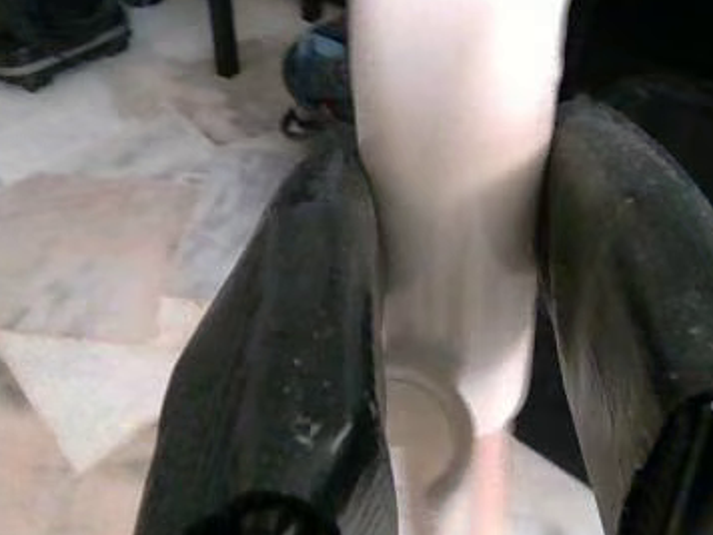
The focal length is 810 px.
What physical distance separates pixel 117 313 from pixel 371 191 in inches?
41.71

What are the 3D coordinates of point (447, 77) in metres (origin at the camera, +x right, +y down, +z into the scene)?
(0.009, -0.018, 0.077)

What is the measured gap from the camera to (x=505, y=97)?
3.10 inches

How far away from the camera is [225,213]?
123.0 cm

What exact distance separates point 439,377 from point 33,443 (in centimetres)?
96.8

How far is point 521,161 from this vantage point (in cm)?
8.4

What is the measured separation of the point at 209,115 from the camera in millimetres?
1395

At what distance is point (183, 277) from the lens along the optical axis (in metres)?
1.140

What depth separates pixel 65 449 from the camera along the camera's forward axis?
96.2cm

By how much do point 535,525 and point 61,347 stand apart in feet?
2.028

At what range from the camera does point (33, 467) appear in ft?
3.109

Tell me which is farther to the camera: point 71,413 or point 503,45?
point 71,413

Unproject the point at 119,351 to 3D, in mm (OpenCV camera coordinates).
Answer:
(-301, 105, 1053)

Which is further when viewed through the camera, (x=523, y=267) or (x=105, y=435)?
(x=105, y=435)

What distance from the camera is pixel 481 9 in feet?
0.240

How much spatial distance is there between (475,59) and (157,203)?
1.210m

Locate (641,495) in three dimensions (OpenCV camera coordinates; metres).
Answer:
(0.026, 0.021, 0.076)

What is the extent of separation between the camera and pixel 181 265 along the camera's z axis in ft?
3.790

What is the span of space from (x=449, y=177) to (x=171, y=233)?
1.151 m
